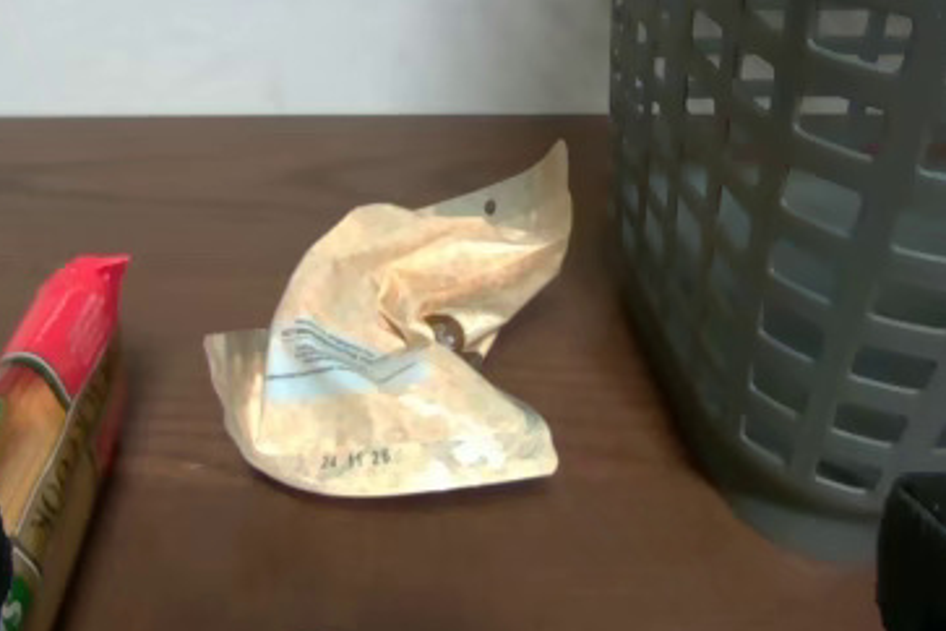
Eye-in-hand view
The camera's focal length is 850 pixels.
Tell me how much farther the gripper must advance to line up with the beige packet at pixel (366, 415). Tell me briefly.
172 mm or so.
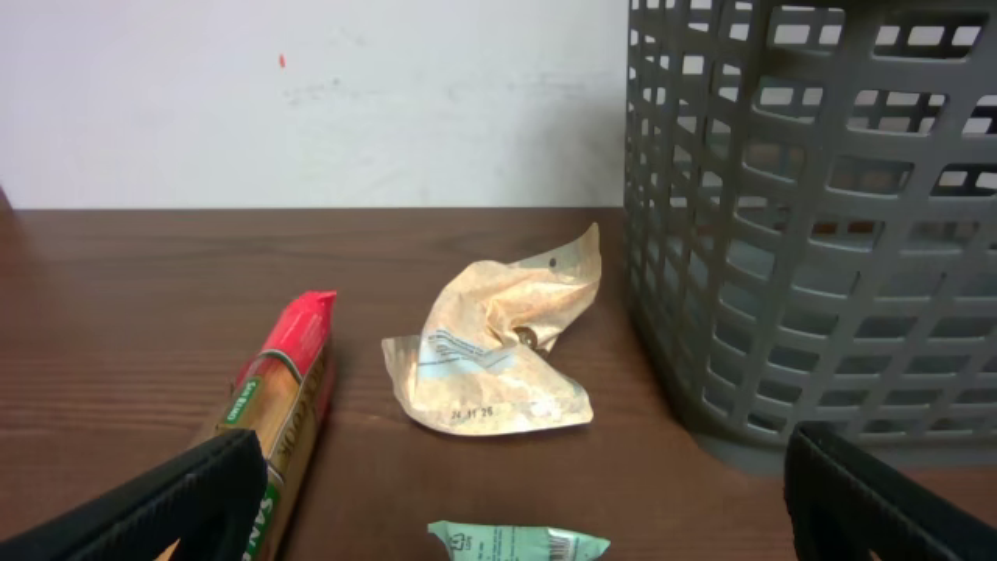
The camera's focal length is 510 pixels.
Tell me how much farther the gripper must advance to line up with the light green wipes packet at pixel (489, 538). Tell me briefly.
81 mm or so.
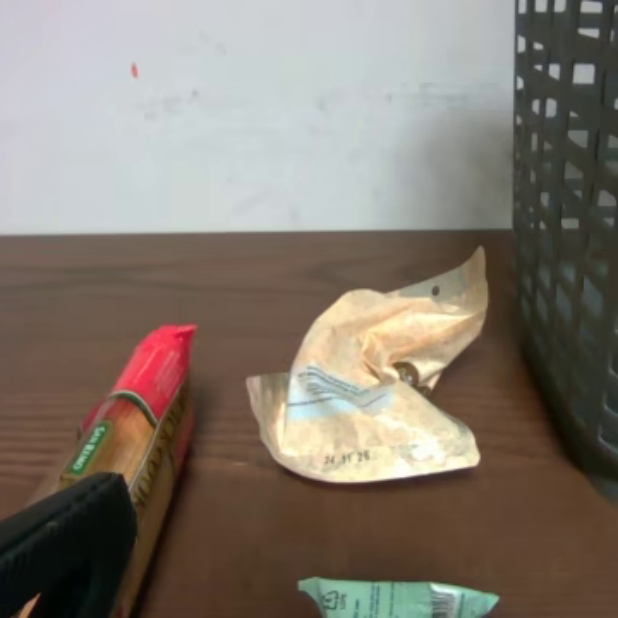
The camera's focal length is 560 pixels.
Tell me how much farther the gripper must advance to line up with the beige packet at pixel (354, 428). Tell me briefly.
171 mm or so.
